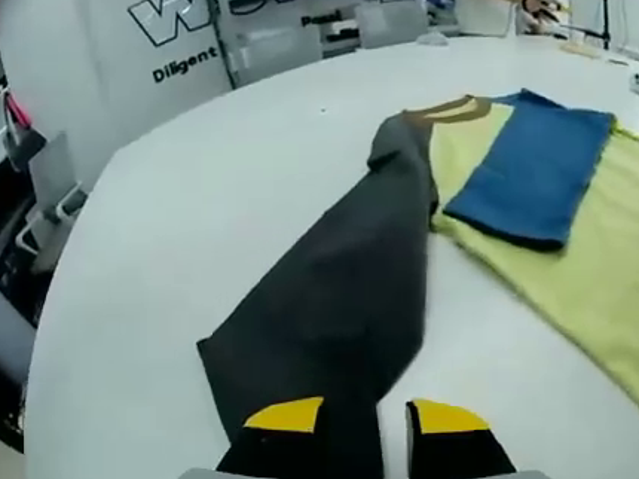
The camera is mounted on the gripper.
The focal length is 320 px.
Prompt: Estimate the extra distance from the camera to point (x=223, y=92) compared with point (x=140, y=393). I need it in inches. Round it. Tell me briefly.
Response: Taking point (x=140, y=393) as the reference, point (x=223, y=92) is farther away by 86 inches.

Prompt: From where this photo was taken, how far away is point (x=256, y=357)? I need it in inches. Round it. Tell me briefly.
Response: From the lens, point (x=256, y=357) is about 6 inches away.

Prompt: Depth of point (x=330, y=397) from the viewer? I need it in inches. Round it. Tell me briefly.
Response: From where the picture was taken, point (x=330, y=397) is about 5 inches away.

Prompt: Could you tell me how far apart point (x=312, y=52) and point (x=223, y=92) really are? I need it in inches. Round it. Tell me briefly.
Response: distance from point (x=312, y=52) to point (x=223, y=92) is roughly 37 inches

Prompt: Distance between point (x=440, y=112) and point (x=256, y=357) please
I need it in inches. Round it. Tell me briefly.
Response: Point (x=256, y=357) lies at a distance from point (x=440, y=112) of about 14 inches.

